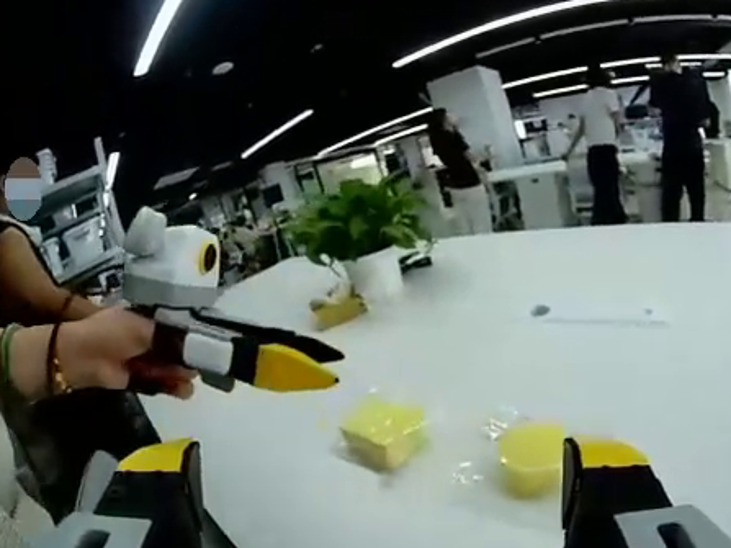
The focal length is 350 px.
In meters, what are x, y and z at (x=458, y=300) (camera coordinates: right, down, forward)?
(0.211, 0.058, 0.763)

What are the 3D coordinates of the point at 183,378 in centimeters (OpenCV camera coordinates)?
(-15.5, 8.6, 25.4)

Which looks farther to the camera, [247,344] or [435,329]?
[435,329]

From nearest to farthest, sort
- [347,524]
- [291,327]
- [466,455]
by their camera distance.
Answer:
[347,524]
[466,455]
[291,327]

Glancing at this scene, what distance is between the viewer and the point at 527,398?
0.393m

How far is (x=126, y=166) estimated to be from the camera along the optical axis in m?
4.026

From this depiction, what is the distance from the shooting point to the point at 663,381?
30.0 cm

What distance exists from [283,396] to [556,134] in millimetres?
5716

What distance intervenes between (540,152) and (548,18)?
228.6cm

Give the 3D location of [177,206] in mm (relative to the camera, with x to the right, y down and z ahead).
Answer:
(-3385, -1241, 5485)

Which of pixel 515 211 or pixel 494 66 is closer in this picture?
pixel 515 211

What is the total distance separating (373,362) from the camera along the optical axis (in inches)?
24.41

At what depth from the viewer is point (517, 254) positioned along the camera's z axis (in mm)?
929

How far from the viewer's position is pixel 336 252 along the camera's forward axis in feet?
2.948

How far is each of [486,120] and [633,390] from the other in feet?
17.743

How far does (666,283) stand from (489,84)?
5.422 meters

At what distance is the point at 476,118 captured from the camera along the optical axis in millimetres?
4883

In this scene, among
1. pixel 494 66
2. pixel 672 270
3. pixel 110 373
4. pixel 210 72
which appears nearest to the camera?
pixel 110 373

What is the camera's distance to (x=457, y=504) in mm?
281

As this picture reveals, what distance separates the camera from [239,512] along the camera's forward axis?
1.112ft

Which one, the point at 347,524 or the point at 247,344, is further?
the point at 347,524

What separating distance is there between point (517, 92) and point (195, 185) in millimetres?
6052

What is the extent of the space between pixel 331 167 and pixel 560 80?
14.207ft
